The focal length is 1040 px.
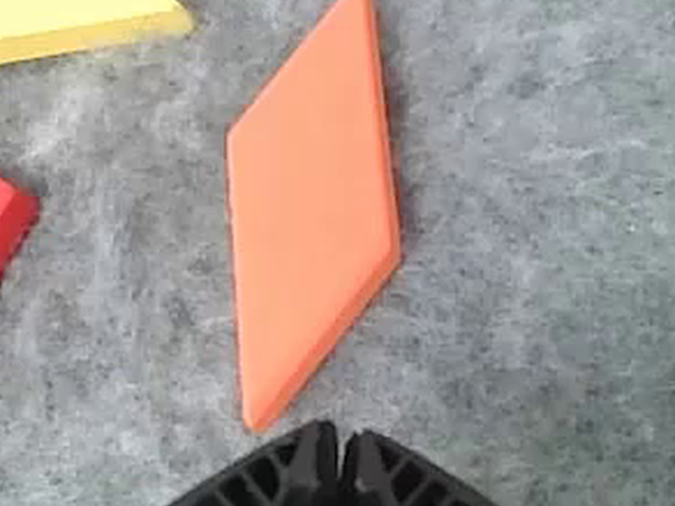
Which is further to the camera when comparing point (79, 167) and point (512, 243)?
point (79, 167)

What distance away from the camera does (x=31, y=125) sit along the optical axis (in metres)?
0.195

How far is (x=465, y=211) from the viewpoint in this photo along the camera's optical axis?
167 millimetres

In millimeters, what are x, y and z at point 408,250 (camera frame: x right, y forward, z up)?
(11, 168, 0)

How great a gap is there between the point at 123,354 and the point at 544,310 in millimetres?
70

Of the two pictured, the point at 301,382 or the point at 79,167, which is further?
the point at 79,167

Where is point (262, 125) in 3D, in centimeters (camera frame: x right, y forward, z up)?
(-1.3, 17.9, 2.2)

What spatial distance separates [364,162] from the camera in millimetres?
167

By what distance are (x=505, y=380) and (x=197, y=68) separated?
0.261ft

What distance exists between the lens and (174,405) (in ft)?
0.559

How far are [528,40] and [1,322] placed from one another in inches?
4.02

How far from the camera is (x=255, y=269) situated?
0.170 metres

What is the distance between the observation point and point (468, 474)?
15.4 cm

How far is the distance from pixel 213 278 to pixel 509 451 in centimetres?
5.7

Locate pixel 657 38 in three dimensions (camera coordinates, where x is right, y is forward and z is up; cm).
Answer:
(5.2, 16.8, 3.5)

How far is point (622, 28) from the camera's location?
170 millimetres

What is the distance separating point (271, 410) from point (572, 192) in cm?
5.9

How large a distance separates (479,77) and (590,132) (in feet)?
0.070

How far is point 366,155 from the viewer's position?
0.167 m

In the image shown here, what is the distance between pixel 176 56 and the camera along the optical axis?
0.628ft
